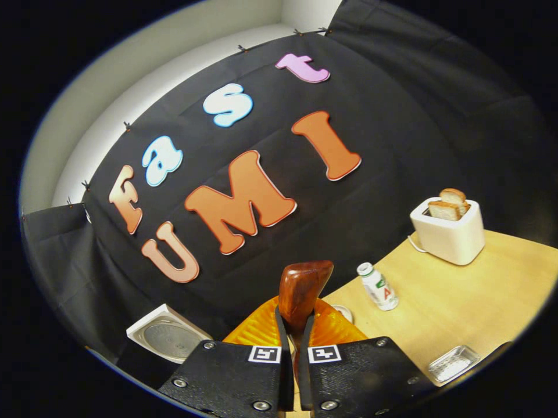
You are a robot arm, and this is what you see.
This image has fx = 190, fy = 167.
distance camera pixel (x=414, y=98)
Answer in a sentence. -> Measured from the camera, pixel (x=414, y=98) is 542 mm away.
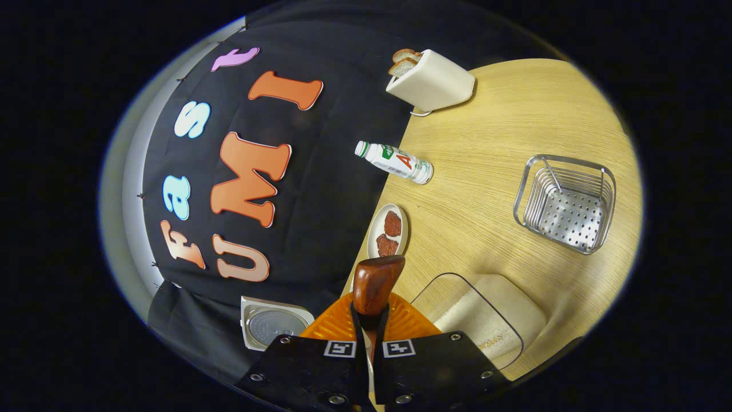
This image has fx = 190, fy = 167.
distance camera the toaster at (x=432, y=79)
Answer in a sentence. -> Measured from the camera, the toaster at (x=432, y=79) is 274 mm away.
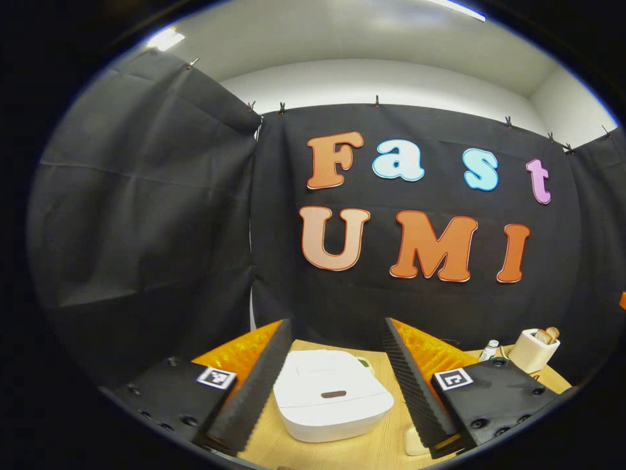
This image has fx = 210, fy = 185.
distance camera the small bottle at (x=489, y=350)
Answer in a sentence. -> Measured from the camera, the small bottle at (x=489, y=350) is 384 mm away.
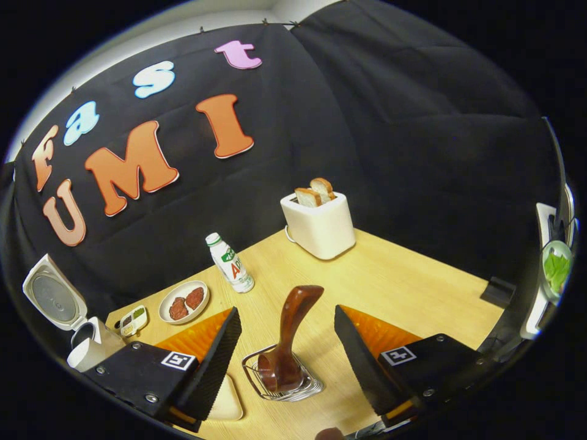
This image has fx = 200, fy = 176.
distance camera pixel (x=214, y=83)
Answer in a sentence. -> Measured from the camera, pixel (x=214, y=83) is 552 mm away.
